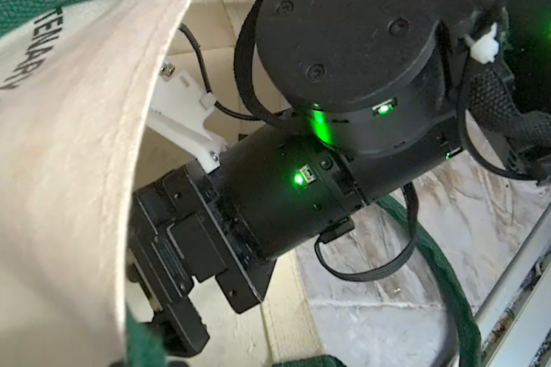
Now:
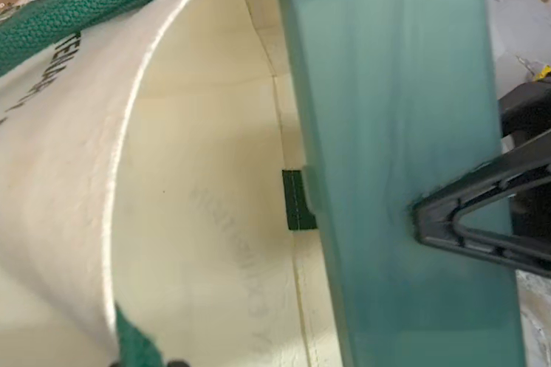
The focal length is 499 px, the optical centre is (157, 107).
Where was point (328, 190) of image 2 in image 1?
moved
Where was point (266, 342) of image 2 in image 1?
hidden
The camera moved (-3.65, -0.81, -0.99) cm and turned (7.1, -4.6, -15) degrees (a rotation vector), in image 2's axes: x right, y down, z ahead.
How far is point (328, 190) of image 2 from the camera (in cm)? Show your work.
Same point in image 1: it moved, so can't triangulate
Estimated depth ≈ 19.6 cm
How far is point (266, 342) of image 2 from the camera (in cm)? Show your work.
Same point in image 1: hidden, so can't triangulate
Estimated depth ≈ 31.0 cm
